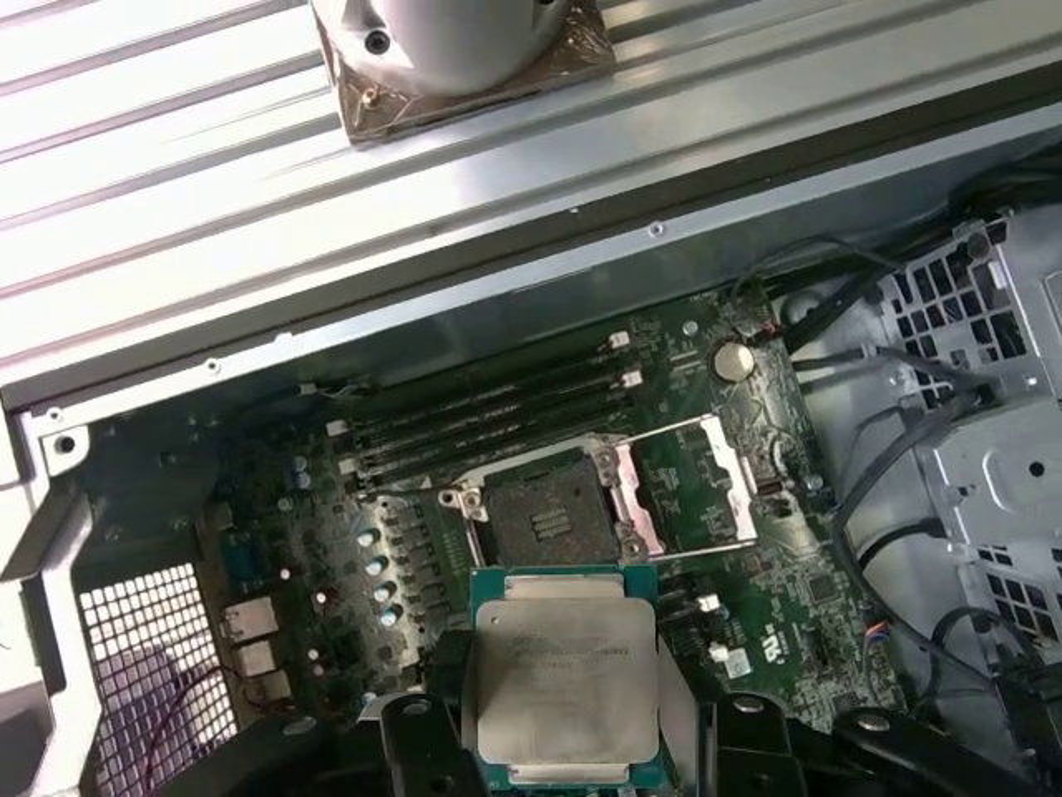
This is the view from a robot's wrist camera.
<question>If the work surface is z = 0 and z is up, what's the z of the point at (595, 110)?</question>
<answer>0.0 cm</answer>
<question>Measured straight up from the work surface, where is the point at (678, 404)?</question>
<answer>1.7 cm</answer>
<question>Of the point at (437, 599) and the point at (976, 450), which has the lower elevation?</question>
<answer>the point at (437, 599)</answer>
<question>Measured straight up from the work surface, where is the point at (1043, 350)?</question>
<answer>9.3 cm</answer>
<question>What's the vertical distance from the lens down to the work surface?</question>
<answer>35.9 cm</answer>
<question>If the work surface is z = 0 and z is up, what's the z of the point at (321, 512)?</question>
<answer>2.1 cm</answer>
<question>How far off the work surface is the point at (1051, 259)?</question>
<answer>9.5 cm</answer>
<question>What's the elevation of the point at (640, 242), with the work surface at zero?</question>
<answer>16.7 cm</answer>
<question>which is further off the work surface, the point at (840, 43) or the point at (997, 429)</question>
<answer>the point at (997, 429)</answer>
